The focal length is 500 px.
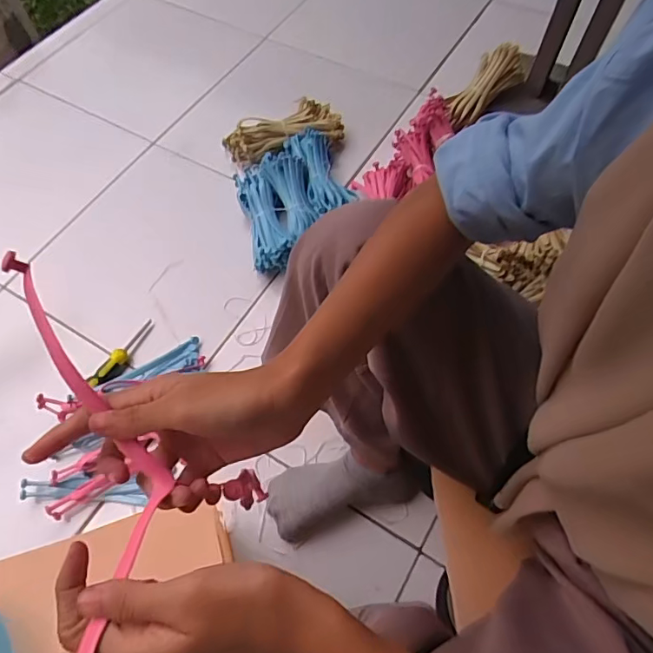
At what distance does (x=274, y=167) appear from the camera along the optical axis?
2.781 ft

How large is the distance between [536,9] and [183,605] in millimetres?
1401

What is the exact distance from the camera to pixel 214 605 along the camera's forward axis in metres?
0.22

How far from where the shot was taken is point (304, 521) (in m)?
0.64

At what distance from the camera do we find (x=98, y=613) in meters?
0.23

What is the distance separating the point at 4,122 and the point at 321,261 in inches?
38.12

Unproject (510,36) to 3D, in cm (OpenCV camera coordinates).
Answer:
(42.5, -66.9, 116.3)

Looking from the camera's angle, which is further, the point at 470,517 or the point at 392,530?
the point at 392,530

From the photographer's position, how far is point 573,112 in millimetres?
274

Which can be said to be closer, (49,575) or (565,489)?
(565,489)

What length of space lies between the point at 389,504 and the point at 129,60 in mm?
1255

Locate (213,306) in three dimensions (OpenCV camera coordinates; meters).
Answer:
(-0.184, -0.033, 0.815)

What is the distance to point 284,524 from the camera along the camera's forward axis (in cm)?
64.3

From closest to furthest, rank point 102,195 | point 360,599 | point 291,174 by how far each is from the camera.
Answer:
1. point 360,599
2. point 291,174
3. point 102,195

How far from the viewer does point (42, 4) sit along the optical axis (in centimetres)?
150.8

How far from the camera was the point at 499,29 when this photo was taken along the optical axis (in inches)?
45.16

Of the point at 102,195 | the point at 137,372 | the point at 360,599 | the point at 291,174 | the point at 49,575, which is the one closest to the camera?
the point at 49,575

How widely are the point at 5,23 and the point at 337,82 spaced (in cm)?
81.6

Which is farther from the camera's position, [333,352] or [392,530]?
[392,530]

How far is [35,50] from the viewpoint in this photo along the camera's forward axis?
108.7cm

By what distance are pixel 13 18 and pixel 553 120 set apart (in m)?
1.44

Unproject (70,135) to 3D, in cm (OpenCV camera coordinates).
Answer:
(-56.0, -41.7, 110.2)

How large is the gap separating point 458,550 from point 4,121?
1.15 m
